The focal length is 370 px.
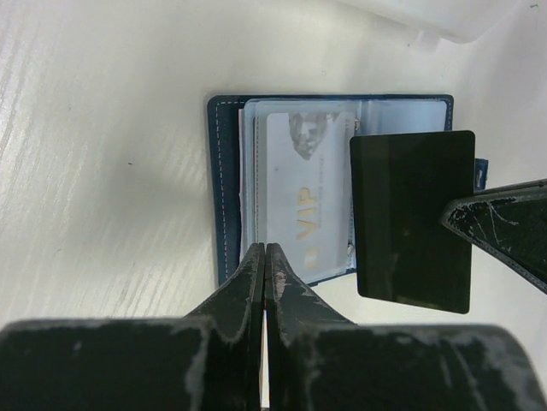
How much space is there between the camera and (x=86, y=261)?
0.154 metres

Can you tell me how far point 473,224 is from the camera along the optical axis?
153mm

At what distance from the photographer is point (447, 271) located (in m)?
0.169

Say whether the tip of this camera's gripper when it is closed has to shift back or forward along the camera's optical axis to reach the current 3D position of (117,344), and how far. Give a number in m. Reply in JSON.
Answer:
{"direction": "back", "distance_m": 0.117}

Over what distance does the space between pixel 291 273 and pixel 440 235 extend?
0.298 ft

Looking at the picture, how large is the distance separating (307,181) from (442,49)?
0.403ft

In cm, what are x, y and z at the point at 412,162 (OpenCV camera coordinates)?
(6.2, -1.9, 16.5)

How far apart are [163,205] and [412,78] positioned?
0.158 m

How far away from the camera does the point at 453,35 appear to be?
0.606 ft

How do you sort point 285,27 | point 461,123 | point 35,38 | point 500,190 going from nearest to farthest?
point 35,38 → point 500,190 → point 285,27 → point 461,123

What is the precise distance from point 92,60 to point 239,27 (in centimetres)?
6.3

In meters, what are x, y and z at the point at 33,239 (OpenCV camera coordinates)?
(-0.094, 0.013, 0.143)

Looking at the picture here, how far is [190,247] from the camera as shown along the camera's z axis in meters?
0.175

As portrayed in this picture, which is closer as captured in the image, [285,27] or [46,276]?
[46,276]

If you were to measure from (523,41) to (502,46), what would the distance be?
0.074ft

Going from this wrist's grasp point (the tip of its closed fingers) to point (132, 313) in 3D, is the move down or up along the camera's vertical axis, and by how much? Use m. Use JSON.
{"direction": "down", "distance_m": 0.031}

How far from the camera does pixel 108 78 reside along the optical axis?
5.63 inches

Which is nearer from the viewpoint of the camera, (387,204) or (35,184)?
(35,184)

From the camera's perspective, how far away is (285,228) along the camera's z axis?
0.609 ft

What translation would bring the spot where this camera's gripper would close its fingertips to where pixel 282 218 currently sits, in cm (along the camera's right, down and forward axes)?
(0.7, -1.2, 3.4)

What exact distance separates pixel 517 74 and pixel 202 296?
26.2cm

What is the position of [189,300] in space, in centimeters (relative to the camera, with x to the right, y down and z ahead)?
(-4.1, 4.6, 18.1)

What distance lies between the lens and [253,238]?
177 millimetres

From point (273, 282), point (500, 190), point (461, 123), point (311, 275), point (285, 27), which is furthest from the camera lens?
point (461, 123)

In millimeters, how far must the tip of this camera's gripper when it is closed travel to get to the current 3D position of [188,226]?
44

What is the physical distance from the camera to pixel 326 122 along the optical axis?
185mm
